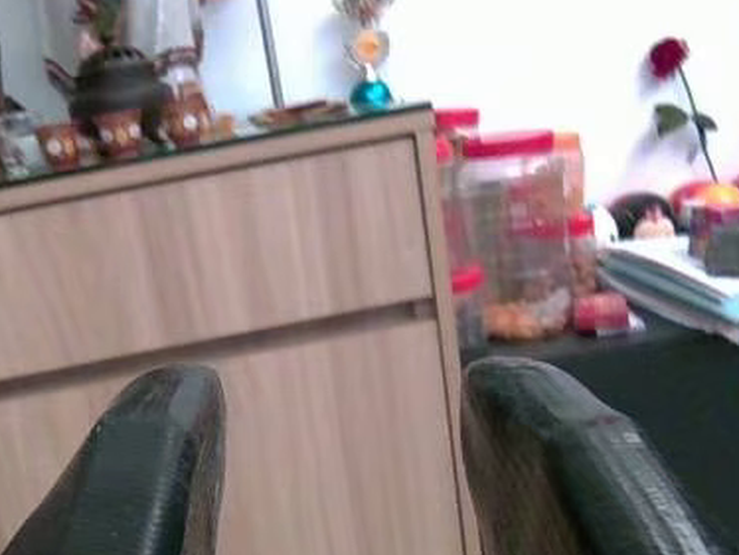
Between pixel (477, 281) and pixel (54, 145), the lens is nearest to pixel (54, 145).
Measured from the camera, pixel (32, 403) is 721 mm away.
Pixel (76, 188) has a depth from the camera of 689 mm.
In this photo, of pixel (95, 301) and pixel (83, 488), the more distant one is pixel (95, 301).
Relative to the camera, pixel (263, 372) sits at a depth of 759 mm.
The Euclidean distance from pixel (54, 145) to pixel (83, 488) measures 751 mm.
